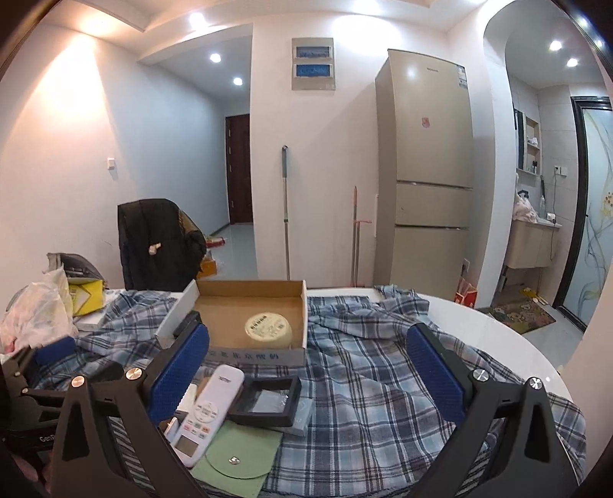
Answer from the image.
### Looking at the picture, what's the actual width of the round cream tin at x=268, y=328?
(A) 3.6 centimeters
(B) 6.9 centimeters
(B) 6.9 centimeters

### Need to know the nearer one: the mop at x=286, y=215 or the fridge at x=429, y=169.
(A) the mop
(B) the fridge
(B) the fridge

### Give me the range from the camera to the black framed case at x=268, y=398.
(A) 11.1 centimeters
(B) 7.6 centimeters
(C) 24.1 centimeters
(D) 16.4 centimeters
(C) 24.1 centimeters

### How far away does the white remote at x=209, y=412 sit from the point where this was shot?
(A) 20.5 centimeters
(B) 8.4 centimeters
(C) 13.1 centimeters
(A) 20.5 centimeters

### Which one is more distant from the lens: the plaid cloth at x=364, y=383 or the round cream tin at x=268, y=328?
(A) the plaid cloth
(B) the round cream tin
(B) the round cream tin

### Say the depth of the round white table at x=498, y=345.
(A) 15.6 centimeters
(B) 30.3 centimeters
(B) 30.3 centimeters

